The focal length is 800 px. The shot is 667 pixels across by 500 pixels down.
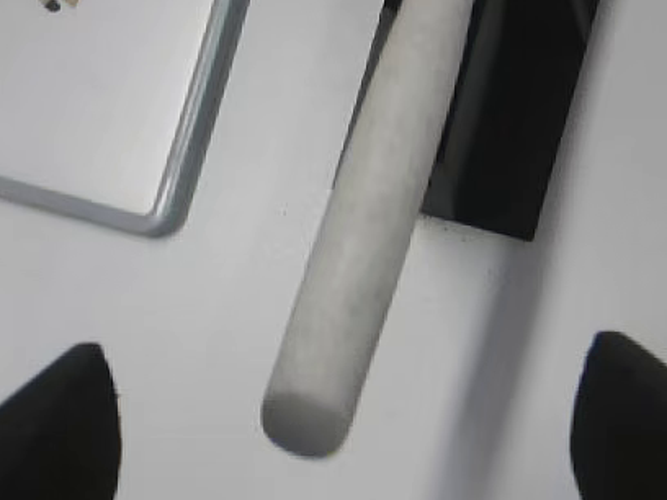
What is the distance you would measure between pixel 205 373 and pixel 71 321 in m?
0.06

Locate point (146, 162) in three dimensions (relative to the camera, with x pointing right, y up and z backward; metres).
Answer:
(-0.073, 0.034, -0.315)

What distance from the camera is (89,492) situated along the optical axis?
110 millimetres

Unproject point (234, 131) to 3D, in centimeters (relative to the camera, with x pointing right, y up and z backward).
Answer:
(-3.9, 4.7, -31.6)

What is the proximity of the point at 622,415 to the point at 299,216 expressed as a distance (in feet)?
0.70

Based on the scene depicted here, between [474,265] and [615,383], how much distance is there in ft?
0.63

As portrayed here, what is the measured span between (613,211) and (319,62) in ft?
0.41

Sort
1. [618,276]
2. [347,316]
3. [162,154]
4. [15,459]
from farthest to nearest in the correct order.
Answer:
[162,154] > [618,276] > [347,316] > [15,459]

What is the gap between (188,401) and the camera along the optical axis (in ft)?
1.02

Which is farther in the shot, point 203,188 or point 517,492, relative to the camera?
point 203,188

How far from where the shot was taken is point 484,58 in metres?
0.23

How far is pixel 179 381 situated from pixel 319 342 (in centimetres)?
17.5

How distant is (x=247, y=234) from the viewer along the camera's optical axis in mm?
312

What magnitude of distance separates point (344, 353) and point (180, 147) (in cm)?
18.3

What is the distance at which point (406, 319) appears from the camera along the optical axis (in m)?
0.30

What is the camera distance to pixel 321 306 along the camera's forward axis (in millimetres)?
152

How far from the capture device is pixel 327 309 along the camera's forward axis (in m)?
0.15

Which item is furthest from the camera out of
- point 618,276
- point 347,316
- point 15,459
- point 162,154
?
point 162,154

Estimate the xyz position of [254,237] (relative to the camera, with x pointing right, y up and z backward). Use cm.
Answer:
(-3.1, 0.5, -31.1)

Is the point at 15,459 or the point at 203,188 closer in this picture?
the point at 15,459

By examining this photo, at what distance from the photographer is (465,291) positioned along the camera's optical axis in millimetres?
296

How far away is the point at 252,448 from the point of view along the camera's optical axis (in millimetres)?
305

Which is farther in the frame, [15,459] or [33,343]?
[33,343]
